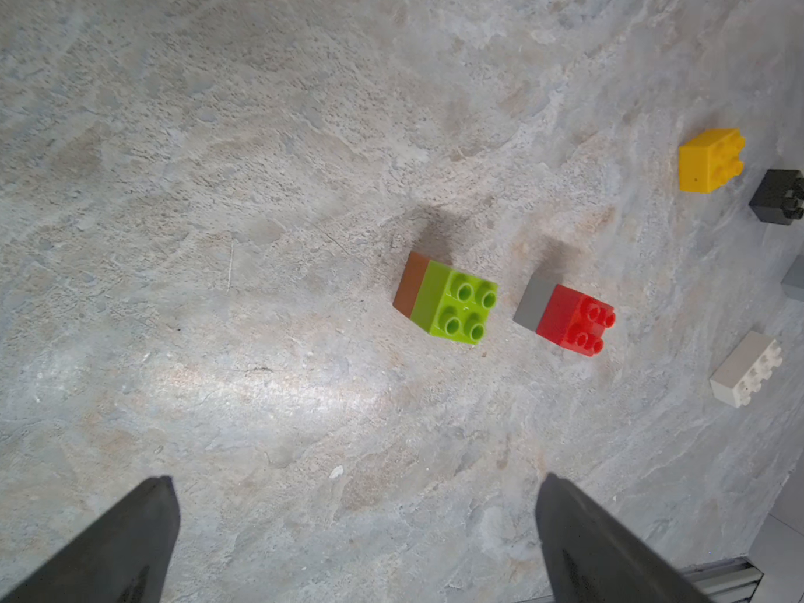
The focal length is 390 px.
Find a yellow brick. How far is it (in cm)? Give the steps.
Location: (709, 154)
Opposite edges: (711, 130), (713, 190)
Span in the image = sqrt((713 - 711)**2 + (190 - 130)**2) = 60 px
True span ~ 3.9 cm
Depth = focal length * true span / span in the image = 390 * 3.9 / 60 = 25.4 cm
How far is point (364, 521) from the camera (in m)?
0.25
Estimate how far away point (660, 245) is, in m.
0.29
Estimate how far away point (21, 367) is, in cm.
15.6
